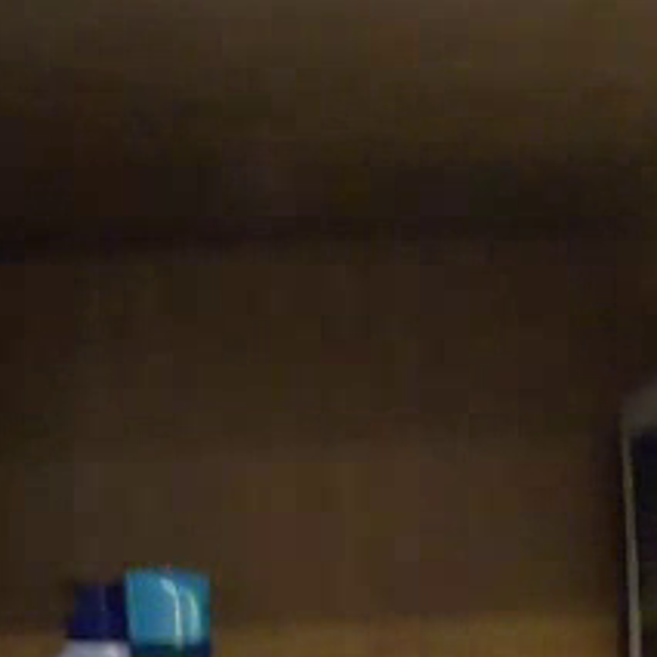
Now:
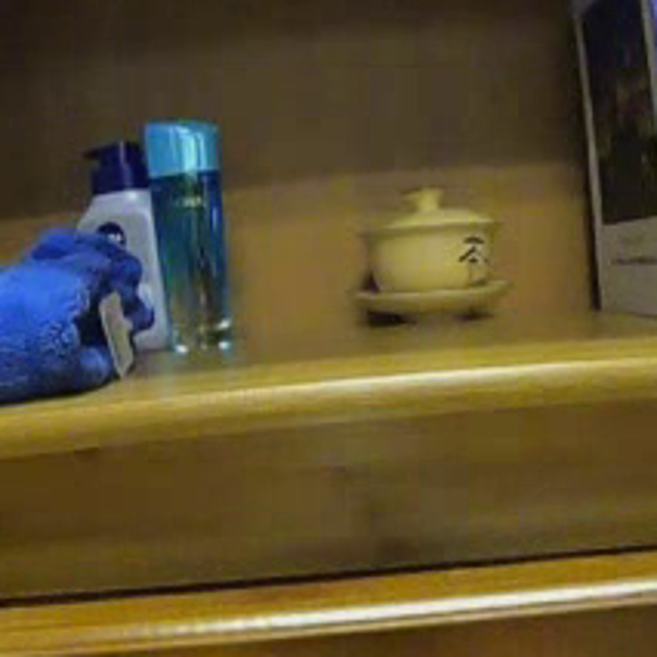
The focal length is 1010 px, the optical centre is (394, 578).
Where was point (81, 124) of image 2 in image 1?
[61, 519]
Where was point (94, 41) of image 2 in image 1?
[81, 413]
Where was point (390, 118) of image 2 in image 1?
[407, 541]
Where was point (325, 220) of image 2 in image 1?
out of view
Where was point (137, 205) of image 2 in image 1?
out of view
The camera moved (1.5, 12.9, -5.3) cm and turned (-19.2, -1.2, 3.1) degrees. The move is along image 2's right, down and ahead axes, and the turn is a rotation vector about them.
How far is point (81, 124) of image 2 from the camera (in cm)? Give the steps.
Match in image 1: (61, 519)
Lens distortion: too large to triangulate
Depth by eye ~ 60.1 cm
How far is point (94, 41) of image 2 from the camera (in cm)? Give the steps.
Match in image 1: (81, 413)
Lens distortion: too large to triangulate
Depth by eye ~ 57.9 cm
